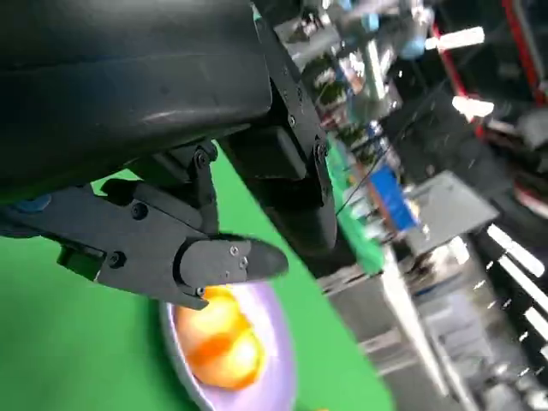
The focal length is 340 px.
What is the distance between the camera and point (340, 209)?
Point (340, 209) sits about 110 cm away.
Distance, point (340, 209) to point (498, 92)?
497 cm or so.
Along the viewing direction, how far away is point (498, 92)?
Its depth is about 475 cm.
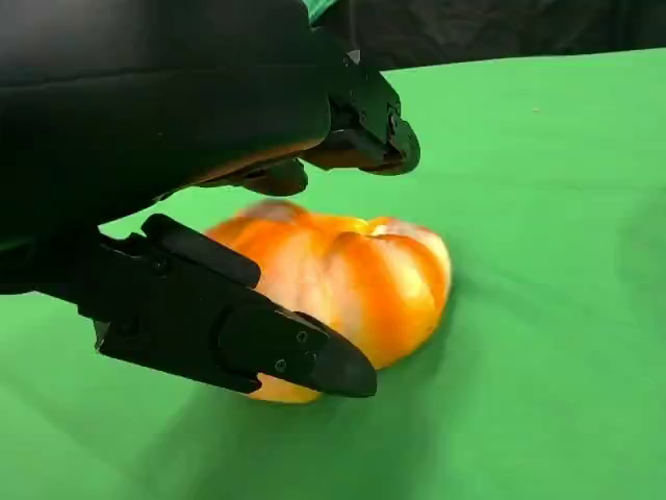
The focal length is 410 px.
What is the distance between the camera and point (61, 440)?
Point (61, 440) sits about 17 cm away.
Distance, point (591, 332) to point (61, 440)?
21 cm or so.
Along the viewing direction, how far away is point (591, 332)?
Its depth is about 14 cm.
